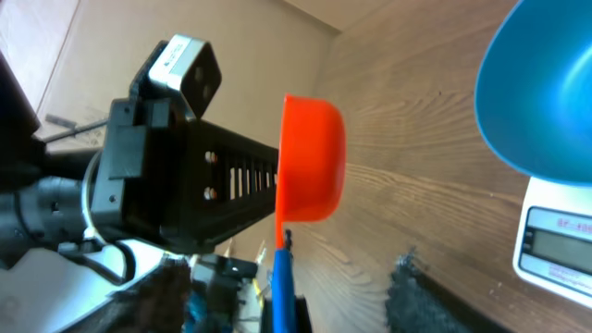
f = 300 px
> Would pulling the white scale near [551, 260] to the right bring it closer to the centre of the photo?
No
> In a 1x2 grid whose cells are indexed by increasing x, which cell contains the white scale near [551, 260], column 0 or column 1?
Column 1
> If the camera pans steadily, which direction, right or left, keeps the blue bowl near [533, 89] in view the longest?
Right
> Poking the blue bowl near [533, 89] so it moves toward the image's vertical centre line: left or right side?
Right
